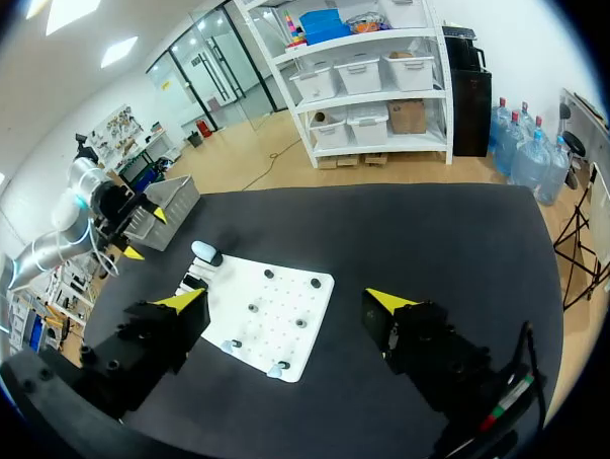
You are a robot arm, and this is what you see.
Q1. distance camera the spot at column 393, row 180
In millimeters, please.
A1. About 1401 millimeters.

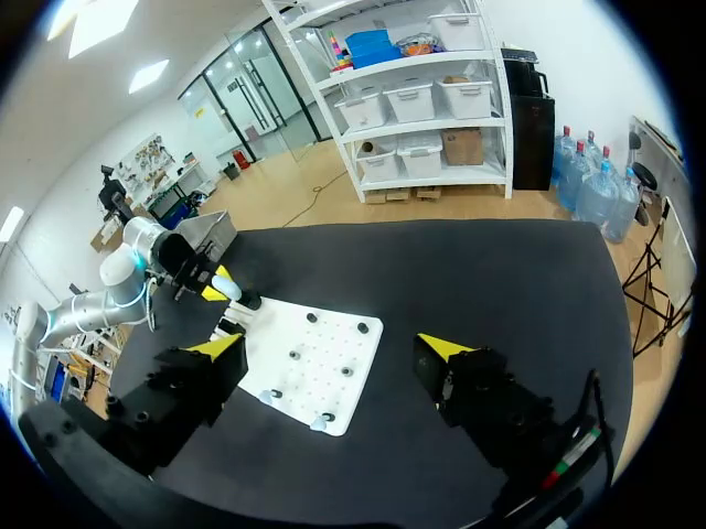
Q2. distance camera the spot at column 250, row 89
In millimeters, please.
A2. About 2839 millimeters.

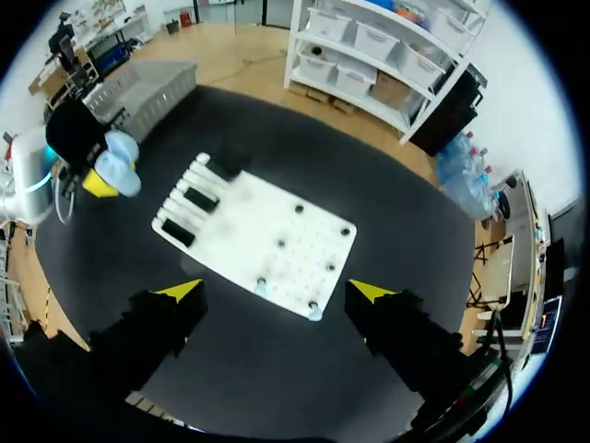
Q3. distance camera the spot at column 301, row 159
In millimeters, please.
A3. About 335 millimeters.

